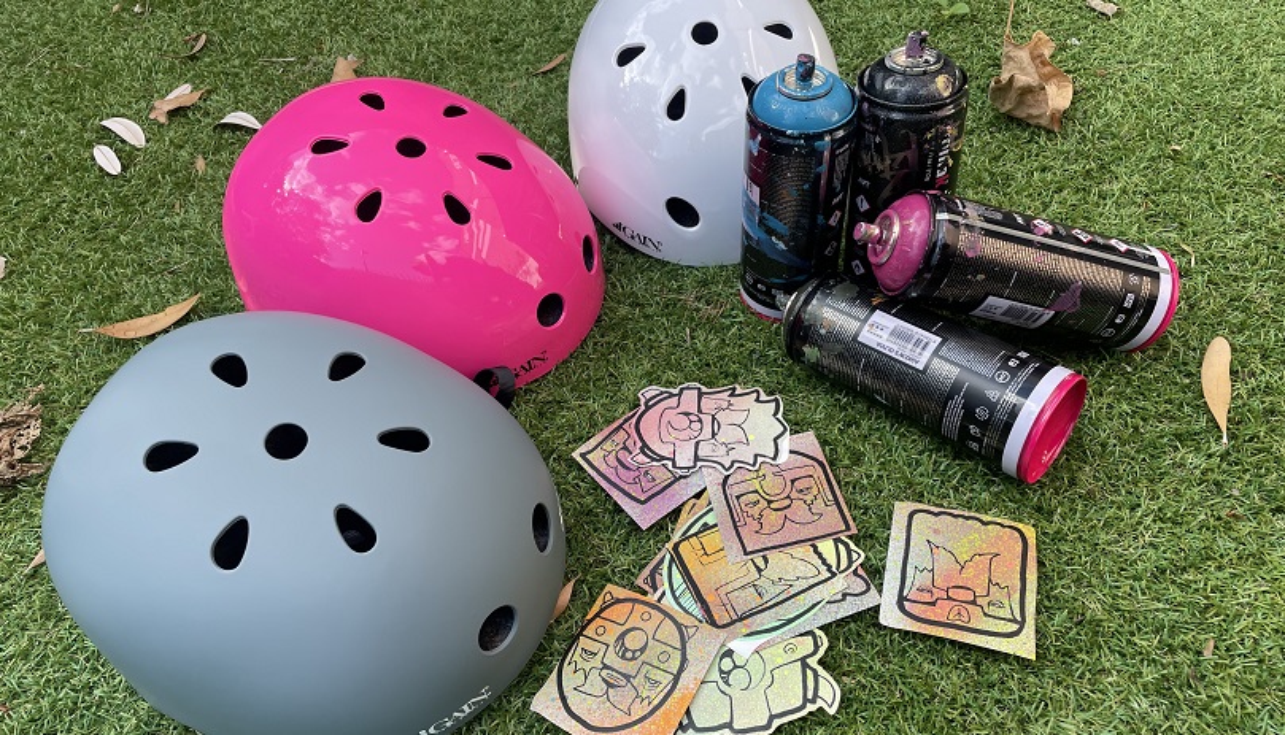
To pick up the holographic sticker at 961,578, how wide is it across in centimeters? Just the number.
7.0
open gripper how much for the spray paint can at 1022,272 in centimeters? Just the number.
6.1
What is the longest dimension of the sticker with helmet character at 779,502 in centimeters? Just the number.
6.9
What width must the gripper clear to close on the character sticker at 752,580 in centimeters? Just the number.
6.9
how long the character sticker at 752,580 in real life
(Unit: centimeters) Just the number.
9.8
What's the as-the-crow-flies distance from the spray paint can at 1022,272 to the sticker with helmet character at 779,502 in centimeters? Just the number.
18.8
